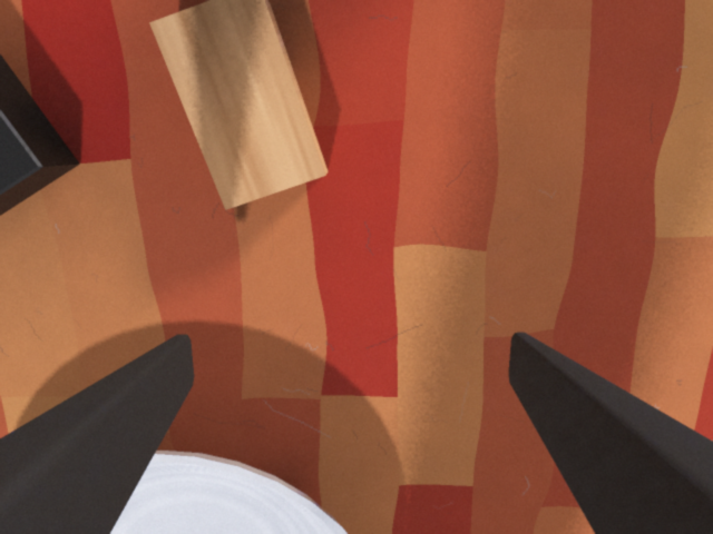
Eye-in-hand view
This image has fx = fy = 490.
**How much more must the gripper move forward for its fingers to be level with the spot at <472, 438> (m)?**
The axial distance from the jaws to the spot at <472, 438> is 0.05 meters.

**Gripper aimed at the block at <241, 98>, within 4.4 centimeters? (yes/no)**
No

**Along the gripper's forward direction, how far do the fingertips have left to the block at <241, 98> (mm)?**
The axial distance from the jaws to the block at <241, 98> is 24 millimeters.

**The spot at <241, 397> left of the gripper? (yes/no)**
Yes

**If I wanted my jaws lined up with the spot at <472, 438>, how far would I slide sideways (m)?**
The left/right displacement of the spot at <472, 438> relative to the tool tip is 0.05 meters to the right.

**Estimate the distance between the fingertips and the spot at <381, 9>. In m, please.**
The spot at <381, 9> lies roughly 0.12 meters from the fingertips.

